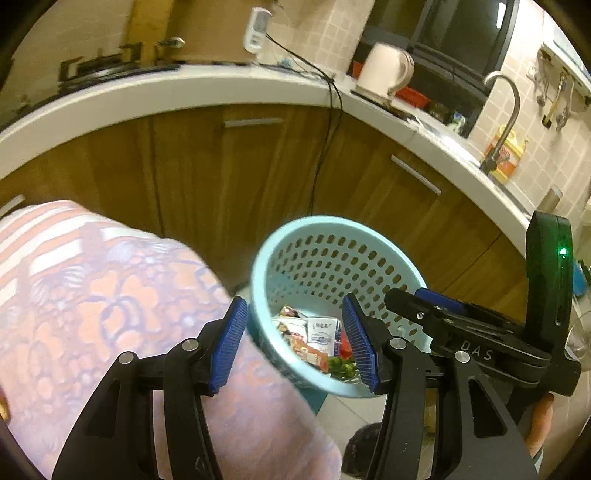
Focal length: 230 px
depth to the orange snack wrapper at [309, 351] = 33.7 centimeters
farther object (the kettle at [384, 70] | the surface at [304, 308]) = the kettle at [384, 70]
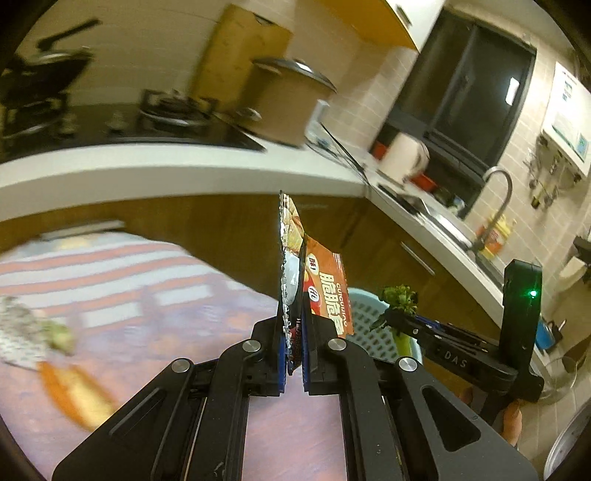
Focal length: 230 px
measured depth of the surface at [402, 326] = 19.3 centimeters
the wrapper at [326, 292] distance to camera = 14.9 centimeters
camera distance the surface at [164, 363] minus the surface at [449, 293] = -37.8 centimeters
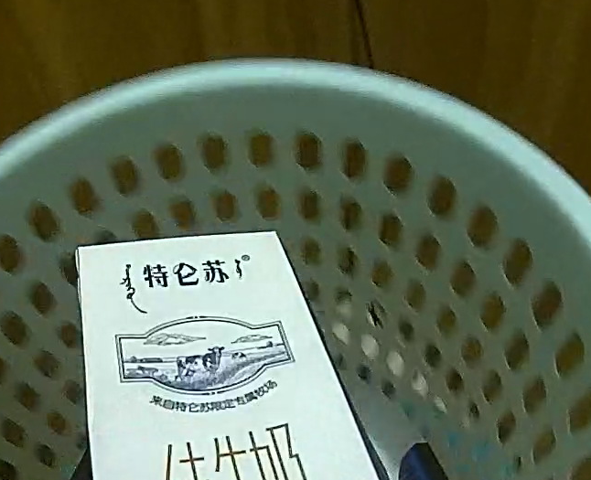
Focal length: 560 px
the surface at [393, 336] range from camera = 28.9 centimeters
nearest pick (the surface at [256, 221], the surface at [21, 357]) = the surface at [21, 357]
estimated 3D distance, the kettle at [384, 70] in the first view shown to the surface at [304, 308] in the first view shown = 83.7 centimeters
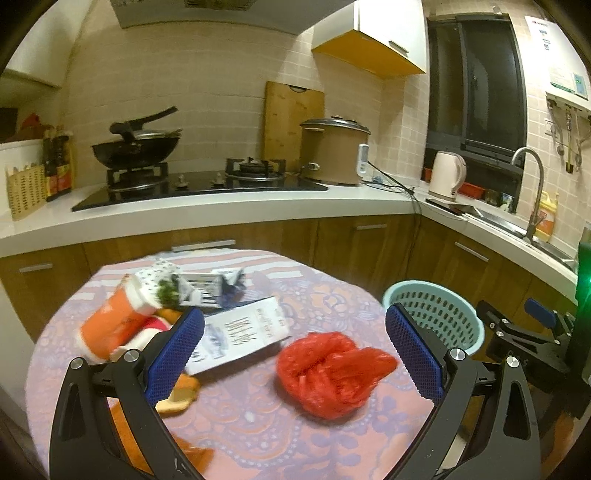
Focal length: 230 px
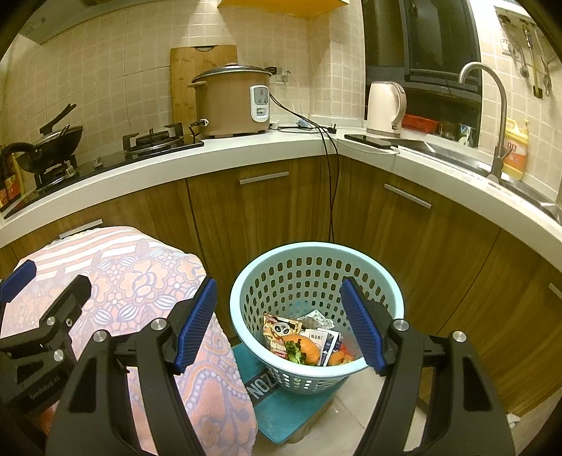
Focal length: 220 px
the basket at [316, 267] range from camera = 44.0 centimeters
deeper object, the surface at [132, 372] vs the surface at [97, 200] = the surface at [97, 200]
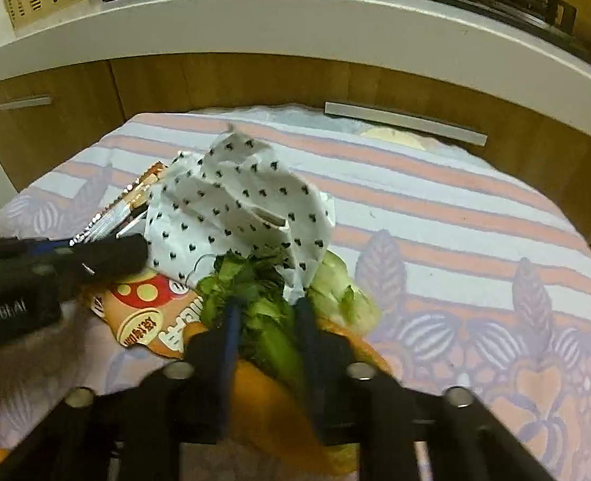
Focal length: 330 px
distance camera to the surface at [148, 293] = 14.3 centimeters
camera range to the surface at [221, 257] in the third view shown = 14.1 centimeters
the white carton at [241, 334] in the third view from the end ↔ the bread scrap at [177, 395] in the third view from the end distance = 10.1 centimeters
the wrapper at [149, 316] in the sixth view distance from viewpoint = 13.8 centimeters
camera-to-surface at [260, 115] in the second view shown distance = 51.9 centimeters
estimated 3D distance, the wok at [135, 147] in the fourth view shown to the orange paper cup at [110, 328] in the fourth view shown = 49.1 centimeters
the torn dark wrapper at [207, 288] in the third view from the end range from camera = 23.6 centimeters
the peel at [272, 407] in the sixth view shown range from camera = 10.3 centimeters
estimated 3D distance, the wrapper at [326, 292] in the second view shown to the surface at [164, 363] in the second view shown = 17.6 centimeters
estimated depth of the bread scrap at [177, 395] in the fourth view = 17.0 centimeters
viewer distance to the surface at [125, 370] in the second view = 14.9 centimeters
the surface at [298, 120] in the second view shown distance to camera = 54.5 centimeters
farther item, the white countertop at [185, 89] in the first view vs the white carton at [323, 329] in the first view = the white carton
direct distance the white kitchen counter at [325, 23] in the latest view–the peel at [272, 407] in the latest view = 23.2 centimeters
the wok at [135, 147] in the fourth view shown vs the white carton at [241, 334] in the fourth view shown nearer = the white carton
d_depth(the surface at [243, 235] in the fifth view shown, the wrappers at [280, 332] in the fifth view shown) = 21.2 centimeters
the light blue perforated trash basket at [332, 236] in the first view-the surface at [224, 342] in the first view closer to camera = the surface at [224, 342] in the first view
